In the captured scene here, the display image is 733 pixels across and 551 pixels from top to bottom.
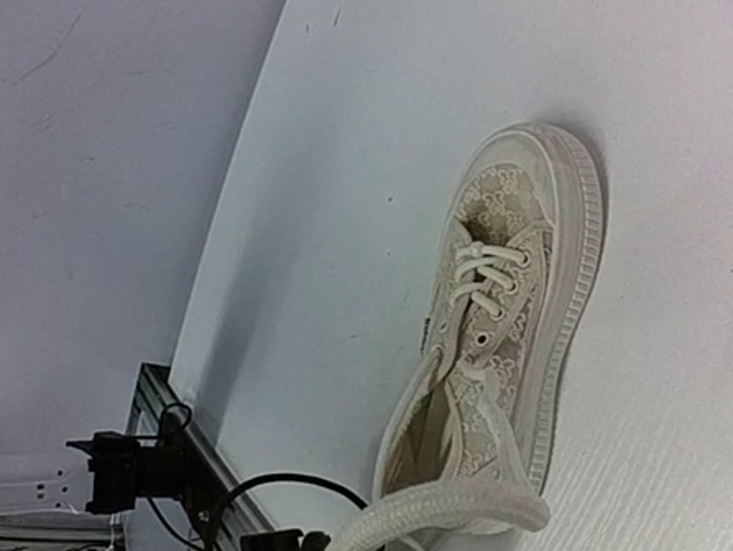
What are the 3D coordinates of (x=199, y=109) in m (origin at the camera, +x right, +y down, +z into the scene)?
(-0.219, -0.219, 0.704)

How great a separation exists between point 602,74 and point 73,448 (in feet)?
1.916

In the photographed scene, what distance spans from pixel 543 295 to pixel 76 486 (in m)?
0.483

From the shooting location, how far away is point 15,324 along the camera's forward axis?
2.104ft

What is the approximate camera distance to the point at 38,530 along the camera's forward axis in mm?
718

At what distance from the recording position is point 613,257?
0.306m

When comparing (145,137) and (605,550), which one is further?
(145,137)

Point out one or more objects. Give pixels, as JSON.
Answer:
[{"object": "raised lace", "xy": [444, 510]}]

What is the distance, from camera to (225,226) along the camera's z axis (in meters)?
0.706

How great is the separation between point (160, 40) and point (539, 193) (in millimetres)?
559

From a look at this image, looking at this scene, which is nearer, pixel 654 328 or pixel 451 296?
pixel 654 328

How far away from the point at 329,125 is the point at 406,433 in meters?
0.356

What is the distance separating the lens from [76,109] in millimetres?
612

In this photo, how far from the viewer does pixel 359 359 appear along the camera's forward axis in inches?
18.17

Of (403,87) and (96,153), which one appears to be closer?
(403,87)

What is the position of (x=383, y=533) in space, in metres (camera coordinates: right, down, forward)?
(0.003, 0.043, 0.088)

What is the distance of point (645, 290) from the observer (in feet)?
0.943

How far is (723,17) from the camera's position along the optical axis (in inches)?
10.35
